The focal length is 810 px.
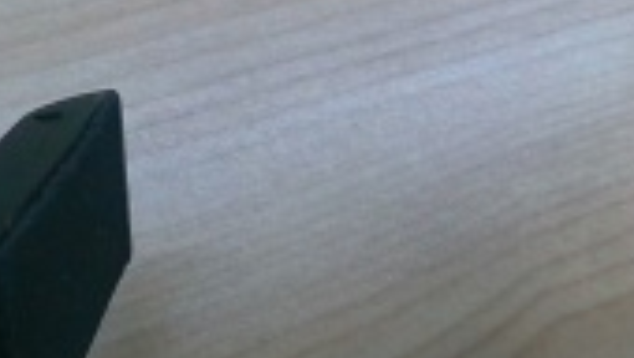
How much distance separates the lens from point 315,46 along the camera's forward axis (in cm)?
13.7

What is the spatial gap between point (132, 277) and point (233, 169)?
2.2cm

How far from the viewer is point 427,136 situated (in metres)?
0.133

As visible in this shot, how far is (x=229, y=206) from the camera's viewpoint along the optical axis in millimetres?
125

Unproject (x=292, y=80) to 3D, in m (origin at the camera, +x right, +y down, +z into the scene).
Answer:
(-0.004, -0.017, 0.134)

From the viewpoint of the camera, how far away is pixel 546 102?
0.452ft

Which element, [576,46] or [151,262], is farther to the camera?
[576,46]

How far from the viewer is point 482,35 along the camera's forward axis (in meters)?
0.141

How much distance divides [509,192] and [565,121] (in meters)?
0.017

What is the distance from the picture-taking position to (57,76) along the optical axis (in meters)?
0.129

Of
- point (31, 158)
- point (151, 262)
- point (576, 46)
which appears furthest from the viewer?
point (576, 46)

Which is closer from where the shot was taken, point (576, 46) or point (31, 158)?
point (31, 158)

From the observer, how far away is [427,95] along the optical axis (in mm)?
136

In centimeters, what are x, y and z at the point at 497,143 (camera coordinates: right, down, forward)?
(3.0, -0.6, 13.4)

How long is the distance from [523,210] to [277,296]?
0.042 metres

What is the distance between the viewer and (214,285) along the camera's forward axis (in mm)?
121

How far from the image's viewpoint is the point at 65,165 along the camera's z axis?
0.081 meters

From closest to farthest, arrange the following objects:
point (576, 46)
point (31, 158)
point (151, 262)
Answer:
1. point (31, 158)
2. point (151, 262)
3. point (576, 46)

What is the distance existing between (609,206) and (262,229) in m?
0.056

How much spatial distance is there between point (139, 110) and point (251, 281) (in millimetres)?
33

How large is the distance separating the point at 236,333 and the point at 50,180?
4.9cm

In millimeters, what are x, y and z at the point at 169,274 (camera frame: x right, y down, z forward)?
(-22, 14, 121)
